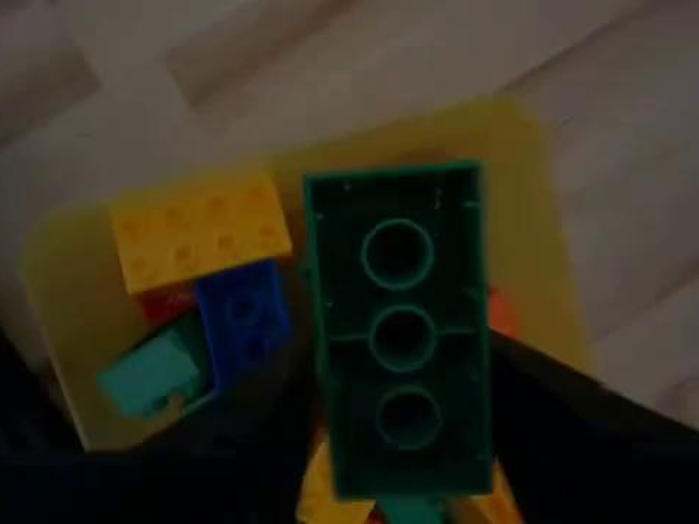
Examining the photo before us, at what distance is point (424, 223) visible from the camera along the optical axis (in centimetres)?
9.3

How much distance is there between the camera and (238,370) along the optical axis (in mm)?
174

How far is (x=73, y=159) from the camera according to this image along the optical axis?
21.9 cm

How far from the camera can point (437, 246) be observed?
9.3cm

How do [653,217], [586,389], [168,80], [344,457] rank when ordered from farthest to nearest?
[653,217], [168,80], [344,457], [586,389]

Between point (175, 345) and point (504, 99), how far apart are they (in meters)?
0.190

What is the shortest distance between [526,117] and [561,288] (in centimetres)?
9.1

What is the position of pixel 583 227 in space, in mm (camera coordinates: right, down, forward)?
(123, -18, 245)

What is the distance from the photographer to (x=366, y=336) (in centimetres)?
9.0

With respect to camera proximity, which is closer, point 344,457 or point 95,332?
point 344,457

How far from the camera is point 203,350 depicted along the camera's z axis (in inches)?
6.84

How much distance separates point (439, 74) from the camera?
231mm

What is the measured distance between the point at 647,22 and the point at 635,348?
17.1cm

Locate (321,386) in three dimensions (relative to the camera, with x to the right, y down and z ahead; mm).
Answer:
(-5, 24, 90)

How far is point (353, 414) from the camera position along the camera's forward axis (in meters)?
0.093

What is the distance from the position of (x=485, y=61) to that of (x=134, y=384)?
0.696 ft
